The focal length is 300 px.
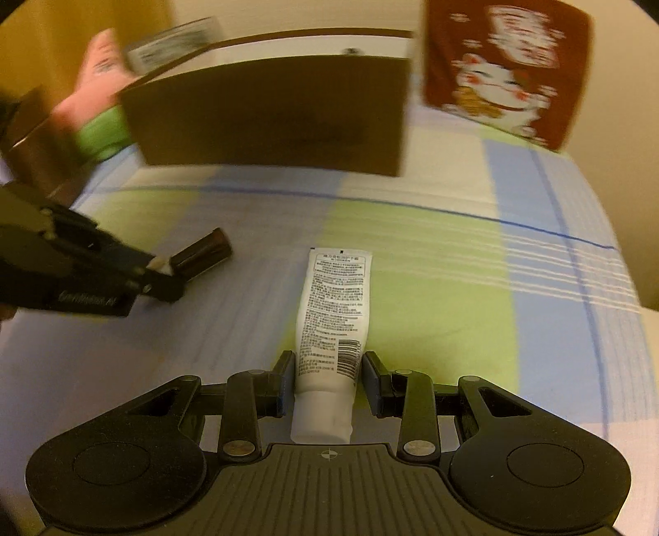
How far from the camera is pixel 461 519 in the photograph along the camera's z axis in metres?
0.04

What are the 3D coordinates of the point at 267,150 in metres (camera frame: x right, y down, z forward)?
(-0.064, -0.139, 0.293)

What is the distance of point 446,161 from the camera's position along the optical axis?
0.975 feet

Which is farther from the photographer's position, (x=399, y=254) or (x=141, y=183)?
(x=141, y=183)

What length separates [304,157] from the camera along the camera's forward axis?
0.29m

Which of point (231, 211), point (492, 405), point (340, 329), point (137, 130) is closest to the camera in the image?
point (492, 405)

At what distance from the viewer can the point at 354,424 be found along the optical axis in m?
0.14

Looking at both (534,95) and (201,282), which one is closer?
(201,282)

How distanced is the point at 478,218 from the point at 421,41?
0.29 m

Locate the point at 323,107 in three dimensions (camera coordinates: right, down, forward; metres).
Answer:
(-0.004, -0.155, 0.237)

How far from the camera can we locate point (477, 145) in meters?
0.32

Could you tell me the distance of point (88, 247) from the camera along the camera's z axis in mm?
165

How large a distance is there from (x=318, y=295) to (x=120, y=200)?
0.31 m

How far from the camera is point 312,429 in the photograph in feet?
0.39

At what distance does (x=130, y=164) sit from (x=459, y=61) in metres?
0.49

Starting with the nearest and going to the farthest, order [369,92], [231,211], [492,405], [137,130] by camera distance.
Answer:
[492,405] < [369,92] < [231,211] < [137,130]

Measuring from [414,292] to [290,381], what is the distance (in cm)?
11.3

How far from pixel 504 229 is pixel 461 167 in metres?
0.10

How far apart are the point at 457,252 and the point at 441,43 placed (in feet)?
1.05

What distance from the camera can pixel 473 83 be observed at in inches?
12.58

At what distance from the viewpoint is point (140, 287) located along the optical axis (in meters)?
0.15

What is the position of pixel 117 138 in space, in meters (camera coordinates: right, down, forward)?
(-0.351, -0.244, 0.377)
